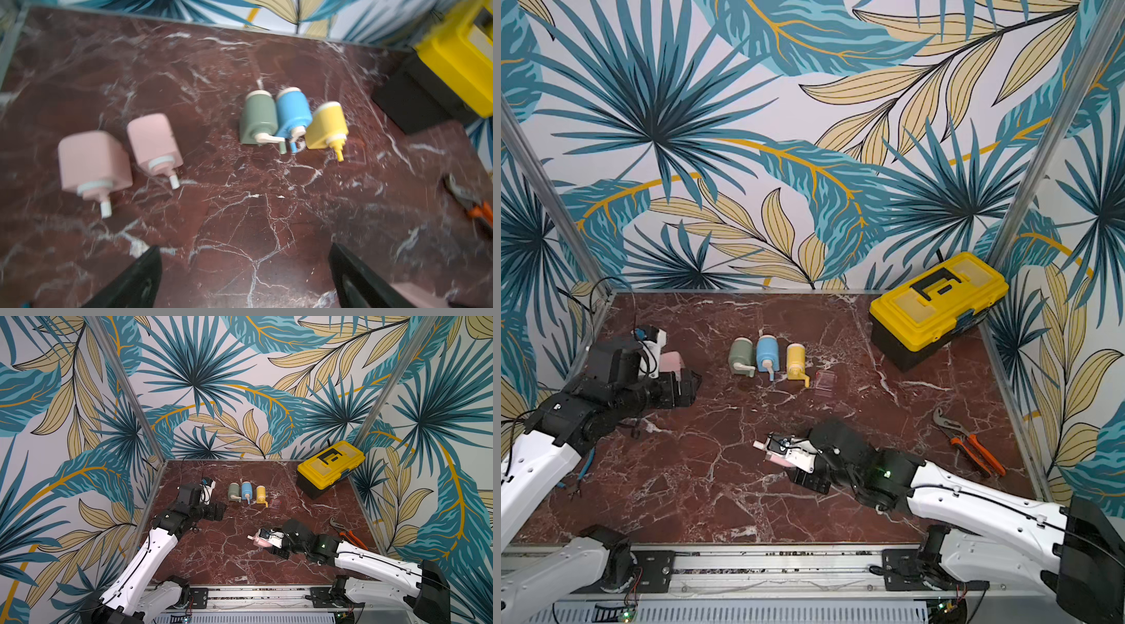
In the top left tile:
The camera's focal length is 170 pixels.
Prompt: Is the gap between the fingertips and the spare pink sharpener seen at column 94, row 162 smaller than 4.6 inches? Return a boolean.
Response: False

